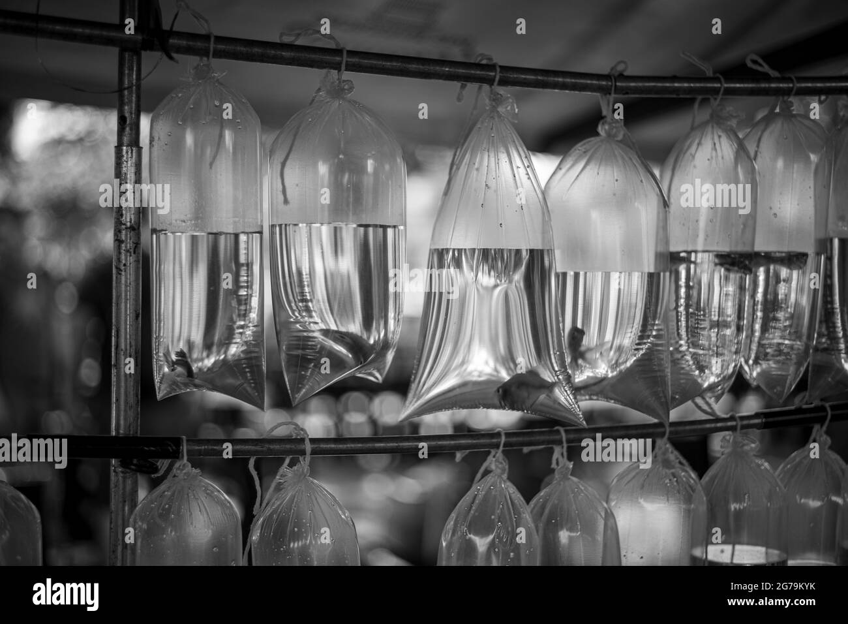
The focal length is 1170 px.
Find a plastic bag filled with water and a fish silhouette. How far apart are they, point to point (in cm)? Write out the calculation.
Plastic bag filled with water: pixel (206, 241), depth ≈ 84.0 cm
Fish silhouette: pixel (523, 390), depth ≈ 87.5 cm
Gap in the image plane ≈ 25.6 cm
Depth gap = 87.5 − 84.0 = 3.5 cm
Straight-line distance = √(gap in the image plane² + depth gap²) = √(25.6² + 3.5²) = 25.8 cm
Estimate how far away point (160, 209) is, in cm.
83.3
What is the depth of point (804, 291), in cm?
96.6
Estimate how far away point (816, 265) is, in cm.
96.7
